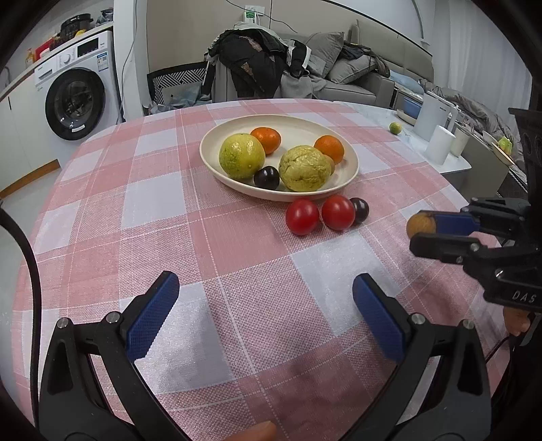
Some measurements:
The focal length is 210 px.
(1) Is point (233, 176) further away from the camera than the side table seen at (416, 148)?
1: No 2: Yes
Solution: 1
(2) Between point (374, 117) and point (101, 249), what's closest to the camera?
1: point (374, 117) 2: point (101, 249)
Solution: 2
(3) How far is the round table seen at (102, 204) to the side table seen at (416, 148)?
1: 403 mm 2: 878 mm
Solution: 2
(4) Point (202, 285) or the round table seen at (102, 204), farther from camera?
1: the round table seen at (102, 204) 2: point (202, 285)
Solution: 1
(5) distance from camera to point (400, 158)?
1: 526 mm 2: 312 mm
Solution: 2
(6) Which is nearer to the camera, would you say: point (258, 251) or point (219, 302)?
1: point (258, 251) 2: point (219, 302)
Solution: 2
